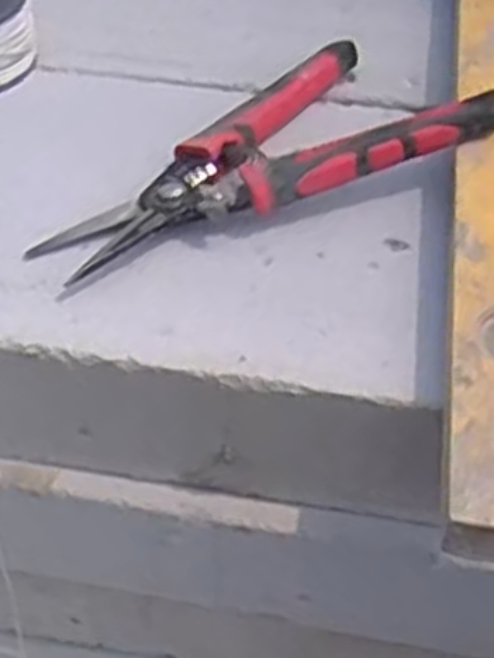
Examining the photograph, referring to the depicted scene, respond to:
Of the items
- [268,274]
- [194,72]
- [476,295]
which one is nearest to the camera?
[476,295]

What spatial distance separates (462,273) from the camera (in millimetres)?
401

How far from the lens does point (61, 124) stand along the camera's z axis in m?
0.518

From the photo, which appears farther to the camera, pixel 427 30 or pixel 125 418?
pixel 427 30

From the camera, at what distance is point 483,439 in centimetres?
34.5

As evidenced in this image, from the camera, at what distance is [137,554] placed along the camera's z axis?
1.542 ft

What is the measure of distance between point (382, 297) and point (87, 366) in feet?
0.398

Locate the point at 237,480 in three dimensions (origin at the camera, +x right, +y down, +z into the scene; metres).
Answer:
(-0.004, 0.063, 0.436)

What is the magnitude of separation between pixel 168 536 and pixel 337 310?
0.124m

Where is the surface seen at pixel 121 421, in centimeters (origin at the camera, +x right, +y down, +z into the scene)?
(-5.1, 3.7, 42.7)

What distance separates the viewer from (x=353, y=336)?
409 mm

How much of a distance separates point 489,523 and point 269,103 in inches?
10.17

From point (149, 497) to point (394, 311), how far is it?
13.1 centimetres

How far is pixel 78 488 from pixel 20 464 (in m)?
0.028

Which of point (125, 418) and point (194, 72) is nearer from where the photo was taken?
point (125, 418)

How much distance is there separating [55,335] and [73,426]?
1.85 inches

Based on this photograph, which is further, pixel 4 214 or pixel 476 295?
pixel 4 214

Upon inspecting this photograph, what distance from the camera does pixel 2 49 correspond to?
0.516m

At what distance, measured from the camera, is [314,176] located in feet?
1.455

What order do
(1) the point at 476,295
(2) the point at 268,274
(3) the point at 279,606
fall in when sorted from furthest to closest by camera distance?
1. (3) the point at 279,606
2. (2) the point at 268,274
3. (1) the point at 476,295

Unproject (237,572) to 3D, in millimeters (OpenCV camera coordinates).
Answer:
(-4, 107, 463)

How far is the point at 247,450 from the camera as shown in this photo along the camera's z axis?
42.3 centimetres

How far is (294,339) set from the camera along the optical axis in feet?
1.339
